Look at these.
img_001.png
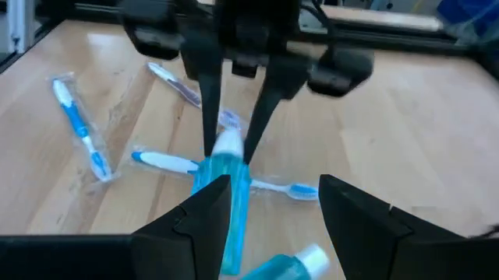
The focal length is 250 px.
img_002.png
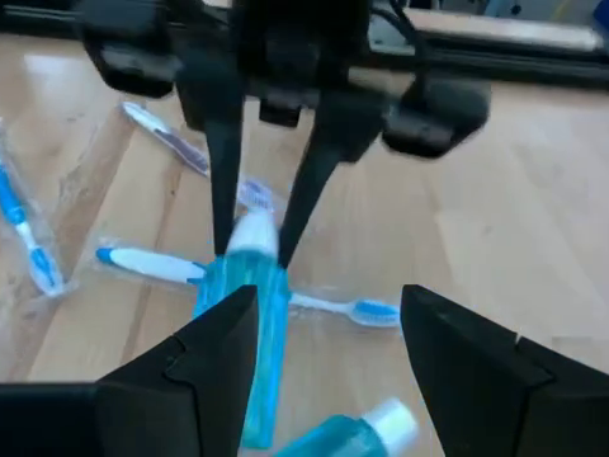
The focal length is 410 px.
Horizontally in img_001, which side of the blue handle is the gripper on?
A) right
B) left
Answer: A
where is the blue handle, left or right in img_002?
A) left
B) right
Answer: A
